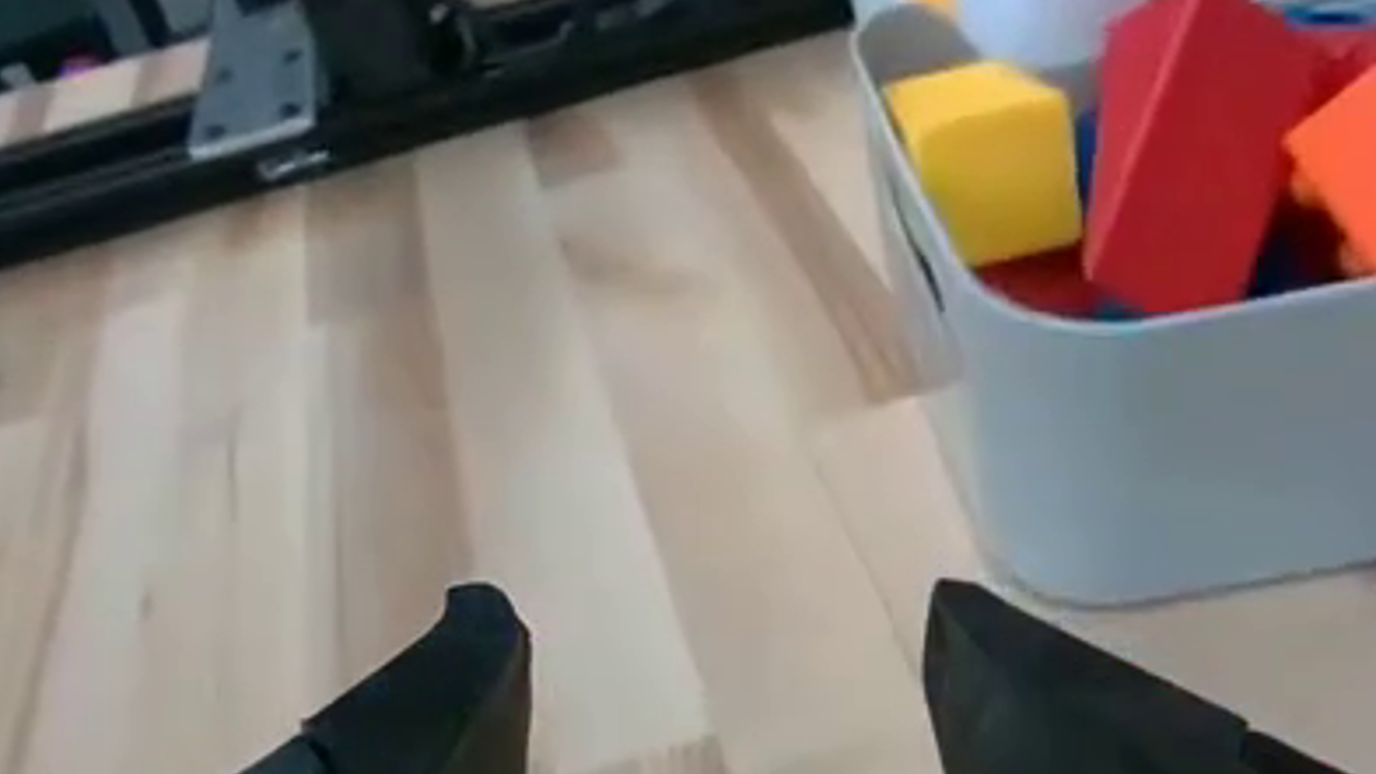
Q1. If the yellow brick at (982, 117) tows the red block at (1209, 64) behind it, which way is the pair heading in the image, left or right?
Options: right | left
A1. left

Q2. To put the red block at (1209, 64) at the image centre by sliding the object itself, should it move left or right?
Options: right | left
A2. left

